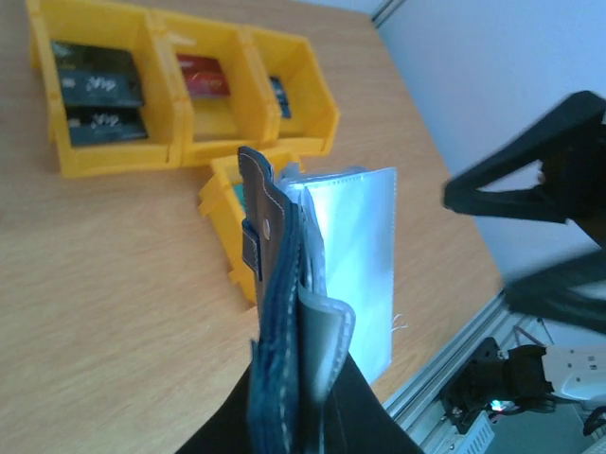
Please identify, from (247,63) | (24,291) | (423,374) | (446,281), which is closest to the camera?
(24,291)

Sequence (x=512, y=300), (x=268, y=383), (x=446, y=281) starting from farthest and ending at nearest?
(x=446, y=281) → (x=512, y=300) → (x=268, y=383)

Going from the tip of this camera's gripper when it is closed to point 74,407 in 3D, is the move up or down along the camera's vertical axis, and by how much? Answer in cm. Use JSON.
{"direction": "down", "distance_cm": 12.7}

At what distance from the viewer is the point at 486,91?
770 mm

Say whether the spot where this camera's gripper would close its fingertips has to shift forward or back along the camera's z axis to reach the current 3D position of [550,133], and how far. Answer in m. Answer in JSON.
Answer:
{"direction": "forward", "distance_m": 0.069}

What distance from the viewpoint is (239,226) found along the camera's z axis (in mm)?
394

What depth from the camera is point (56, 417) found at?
12.33 inches

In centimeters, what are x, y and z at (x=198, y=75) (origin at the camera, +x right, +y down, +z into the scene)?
(-13.8, -20.3, 50.1)

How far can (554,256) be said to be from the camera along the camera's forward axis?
76.3 centimetres

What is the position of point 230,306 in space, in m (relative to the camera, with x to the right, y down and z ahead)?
(-0.081, 0.097, 0.434)

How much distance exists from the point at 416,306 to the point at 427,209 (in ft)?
0.69

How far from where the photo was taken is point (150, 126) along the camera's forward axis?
1.465 feet

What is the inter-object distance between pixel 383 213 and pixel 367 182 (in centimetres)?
1.7

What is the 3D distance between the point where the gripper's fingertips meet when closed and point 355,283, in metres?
0.05

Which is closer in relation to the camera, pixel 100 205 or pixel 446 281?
pixel 100 205

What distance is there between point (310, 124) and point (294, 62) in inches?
3.93

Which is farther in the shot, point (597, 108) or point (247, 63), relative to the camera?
point (247, 63)

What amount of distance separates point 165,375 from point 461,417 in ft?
1.50

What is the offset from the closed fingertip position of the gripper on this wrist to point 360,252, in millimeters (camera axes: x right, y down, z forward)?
(23, -23, 48)

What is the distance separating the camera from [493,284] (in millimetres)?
775

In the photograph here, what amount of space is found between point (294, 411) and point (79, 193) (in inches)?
15.56

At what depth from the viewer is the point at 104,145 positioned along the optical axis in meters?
0.41

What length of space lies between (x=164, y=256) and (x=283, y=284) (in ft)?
1.20

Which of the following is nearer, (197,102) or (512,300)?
(512,300)

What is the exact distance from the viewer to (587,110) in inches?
6.38

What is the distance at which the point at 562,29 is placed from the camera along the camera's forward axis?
25.99 inches

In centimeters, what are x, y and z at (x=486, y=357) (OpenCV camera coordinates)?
(33.4, 23.8, 65.9)
